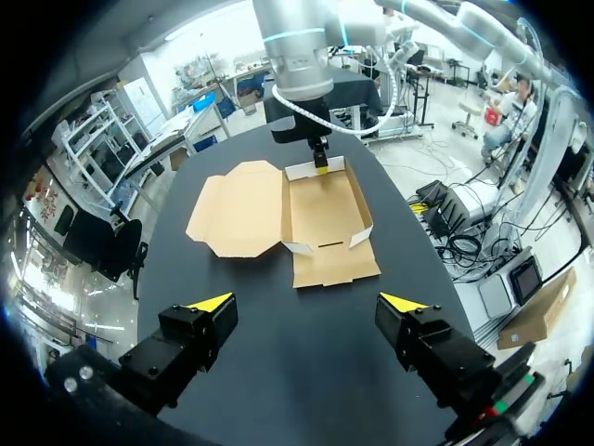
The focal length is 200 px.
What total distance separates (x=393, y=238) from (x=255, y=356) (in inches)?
12.32

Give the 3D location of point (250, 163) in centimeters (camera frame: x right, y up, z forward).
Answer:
(-13.6, 16.4, 44.4)

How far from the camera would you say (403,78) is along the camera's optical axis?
132.4 centimetres

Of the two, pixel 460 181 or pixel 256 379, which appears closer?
pixel 256 379

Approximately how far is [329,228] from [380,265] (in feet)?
0.39

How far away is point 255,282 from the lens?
1.104 ft

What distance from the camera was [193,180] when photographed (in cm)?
59.9

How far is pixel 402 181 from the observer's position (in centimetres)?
136.7

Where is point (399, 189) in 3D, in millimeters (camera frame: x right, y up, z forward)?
(706, 309, 1331)

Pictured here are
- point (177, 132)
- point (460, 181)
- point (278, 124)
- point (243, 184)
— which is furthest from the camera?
point (460, 181)

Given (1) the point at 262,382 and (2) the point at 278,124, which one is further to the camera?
(2) the point at 278,124

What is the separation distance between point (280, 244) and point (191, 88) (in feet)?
15.44

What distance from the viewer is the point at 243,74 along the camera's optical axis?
280.3cm

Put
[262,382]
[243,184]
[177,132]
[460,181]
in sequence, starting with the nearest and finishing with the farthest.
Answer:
[262,382]
[243,184]
[177,132]
[460,181]

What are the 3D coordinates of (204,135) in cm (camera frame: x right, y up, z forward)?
(-184.0, 172.6, 290.7)

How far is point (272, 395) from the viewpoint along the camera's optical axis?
219 millimetres

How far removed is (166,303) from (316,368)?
35.6 cm

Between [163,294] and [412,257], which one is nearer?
[412,257]

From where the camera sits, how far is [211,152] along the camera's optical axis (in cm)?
69.0

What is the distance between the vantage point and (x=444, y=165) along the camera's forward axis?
1384 mm

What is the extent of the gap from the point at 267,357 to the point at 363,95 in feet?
4.61

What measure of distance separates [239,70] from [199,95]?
1.00 metres

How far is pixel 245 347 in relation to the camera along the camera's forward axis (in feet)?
0.89
